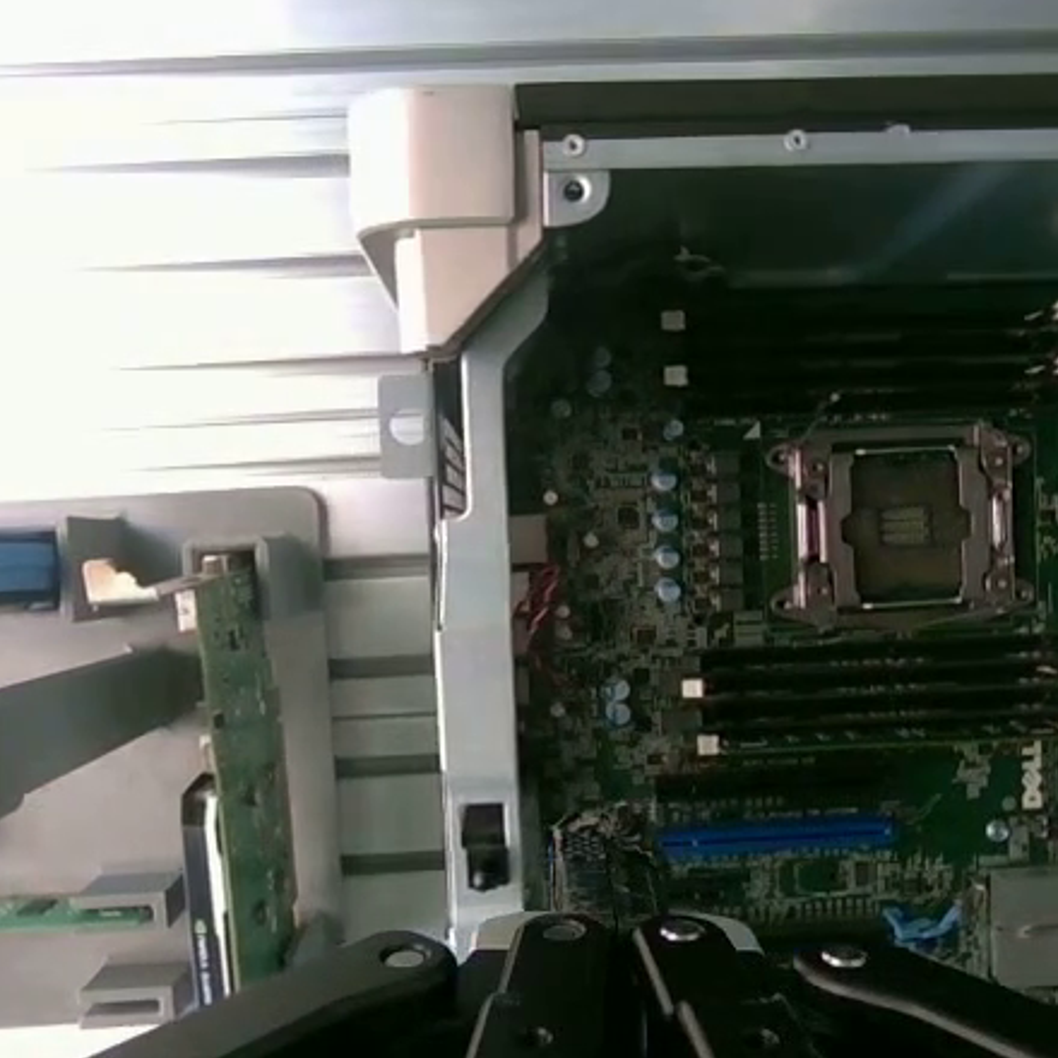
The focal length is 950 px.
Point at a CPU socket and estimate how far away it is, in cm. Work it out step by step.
Pixel: (902, 508)
Opposite edges: (797, 531), (1010, 524)
Span in the image = √((1010 - 797)² + (531 - 524)²) = 213 px
Real span ≈ 8.3 cm
Distance = focal length · real span / span in the image = 950 · 8.3 / 213 = 37.0 cm
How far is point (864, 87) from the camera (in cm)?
21.0
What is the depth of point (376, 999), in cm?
9.3
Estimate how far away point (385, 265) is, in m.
0.235
